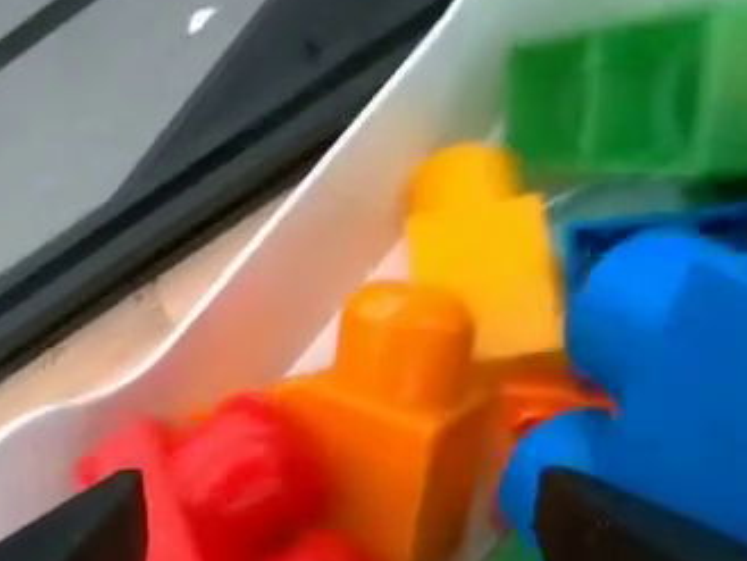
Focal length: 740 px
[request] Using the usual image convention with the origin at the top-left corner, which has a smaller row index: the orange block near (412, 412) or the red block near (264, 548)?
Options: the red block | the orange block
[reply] the orange block
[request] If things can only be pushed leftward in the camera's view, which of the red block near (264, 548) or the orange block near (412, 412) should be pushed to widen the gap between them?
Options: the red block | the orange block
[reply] the red block
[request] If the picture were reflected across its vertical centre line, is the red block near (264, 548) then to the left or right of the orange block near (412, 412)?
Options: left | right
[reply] right
